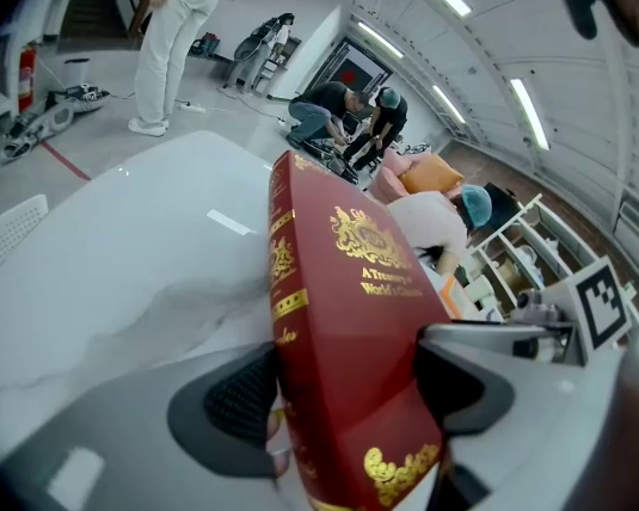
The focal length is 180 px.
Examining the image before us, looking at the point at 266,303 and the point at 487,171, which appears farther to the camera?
the point at 487,171

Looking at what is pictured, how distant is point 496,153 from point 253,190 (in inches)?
227.37

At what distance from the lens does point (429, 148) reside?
2.692 metres

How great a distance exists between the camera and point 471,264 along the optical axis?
2.528 meters

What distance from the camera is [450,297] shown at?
0.897 ft

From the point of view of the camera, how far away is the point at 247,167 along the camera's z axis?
0.918ft

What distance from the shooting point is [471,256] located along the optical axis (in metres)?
2.586

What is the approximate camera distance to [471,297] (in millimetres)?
1976

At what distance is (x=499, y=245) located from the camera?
2.330 meters

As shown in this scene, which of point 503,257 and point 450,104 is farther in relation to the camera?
point 450,104

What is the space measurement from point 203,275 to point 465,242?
93.4 cm

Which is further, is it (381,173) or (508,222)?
(508,222)

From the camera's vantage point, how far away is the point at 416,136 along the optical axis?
4.378 m

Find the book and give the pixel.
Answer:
(342, 332)

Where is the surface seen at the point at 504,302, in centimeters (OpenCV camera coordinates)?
(276.3, 74.1, 184.4)

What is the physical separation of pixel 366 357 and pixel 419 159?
72.34 inches

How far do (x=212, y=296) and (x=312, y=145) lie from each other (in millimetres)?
2121

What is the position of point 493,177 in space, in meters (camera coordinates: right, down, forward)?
(4.046, -1.893, 2.881)
